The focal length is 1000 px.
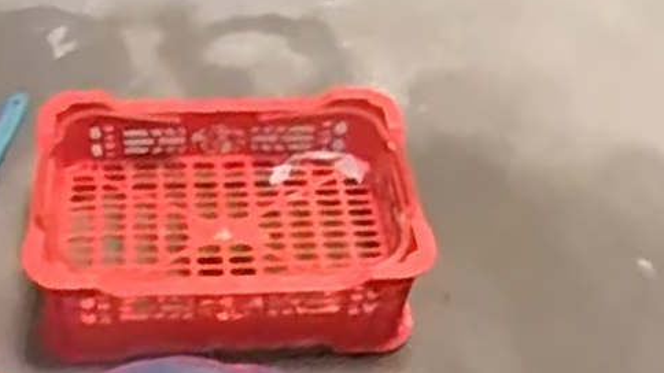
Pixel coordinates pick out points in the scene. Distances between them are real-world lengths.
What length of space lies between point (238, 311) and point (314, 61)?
41.8 cm

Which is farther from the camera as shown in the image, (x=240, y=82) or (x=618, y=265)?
(x=240, y=82)

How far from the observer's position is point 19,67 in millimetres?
1096

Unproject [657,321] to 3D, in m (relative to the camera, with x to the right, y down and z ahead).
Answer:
(0.294, 0.123, 0.938)

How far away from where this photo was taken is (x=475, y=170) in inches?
41.14

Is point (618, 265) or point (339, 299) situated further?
point (618, 265)

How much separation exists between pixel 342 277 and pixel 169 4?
0.511m

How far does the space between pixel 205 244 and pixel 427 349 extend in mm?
214

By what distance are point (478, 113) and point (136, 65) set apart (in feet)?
1.261

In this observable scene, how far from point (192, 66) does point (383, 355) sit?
43.6 cm

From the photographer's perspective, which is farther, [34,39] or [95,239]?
[34,39]

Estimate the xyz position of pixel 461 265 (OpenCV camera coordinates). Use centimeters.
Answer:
(12.1, 7.4, 95.0)

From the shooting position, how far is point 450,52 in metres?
1.211

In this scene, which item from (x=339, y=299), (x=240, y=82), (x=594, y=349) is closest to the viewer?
(x=339, y=299)

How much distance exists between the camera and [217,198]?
3.013ft

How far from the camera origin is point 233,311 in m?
0.823

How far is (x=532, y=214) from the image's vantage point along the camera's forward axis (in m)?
1.015

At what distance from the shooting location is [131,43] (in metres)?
1.141

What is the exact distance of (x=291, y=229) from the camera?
91.1 cm

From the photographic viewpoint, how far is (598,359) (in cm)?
90.5

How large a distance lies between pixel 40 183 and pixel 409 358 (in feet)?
1.144

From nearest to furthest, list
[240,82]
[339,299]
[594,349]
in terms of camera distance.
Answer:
[339,299]
[594,349]
[240,82]

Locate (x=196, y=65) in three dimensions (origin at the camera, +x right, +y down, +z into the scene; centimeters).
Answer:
(-15.5, -13.9, 113.8)
